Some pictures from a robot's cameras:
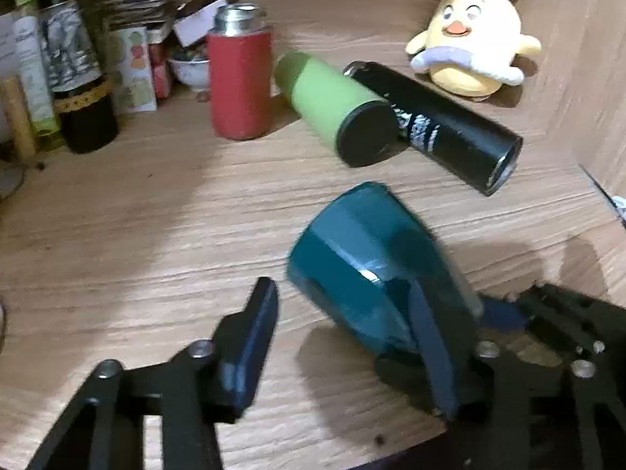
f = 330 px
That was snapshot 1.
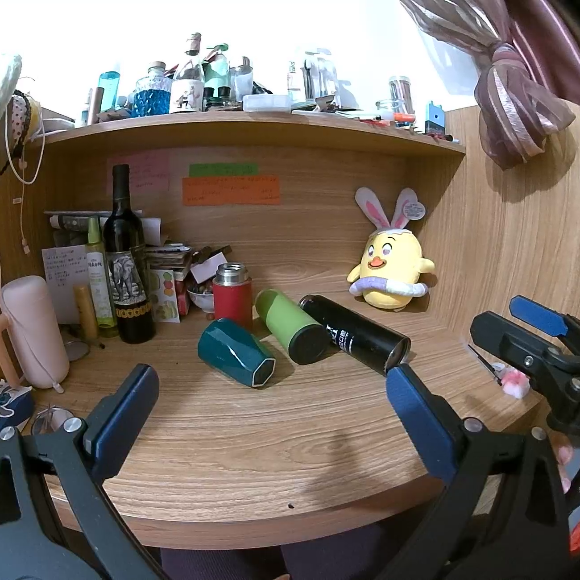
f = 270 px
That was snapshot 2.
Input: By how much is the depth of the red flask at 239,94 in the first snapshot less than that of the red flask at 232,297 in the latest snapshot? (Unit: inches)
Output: 4.8 in
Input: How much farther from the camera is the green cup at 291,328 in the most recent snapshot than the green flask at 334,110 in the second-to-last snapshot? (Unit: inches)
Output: 4.4 in
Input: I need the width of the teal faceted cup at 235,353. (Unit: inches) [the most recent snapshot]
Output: 2.5 in
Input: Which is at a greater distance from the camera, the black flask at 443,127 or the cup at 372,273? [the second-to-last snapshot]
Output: The black flask
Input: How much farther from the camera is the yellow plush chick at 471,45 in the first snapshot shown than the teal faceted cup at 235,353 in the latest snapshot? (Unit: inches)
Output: 2.8 in
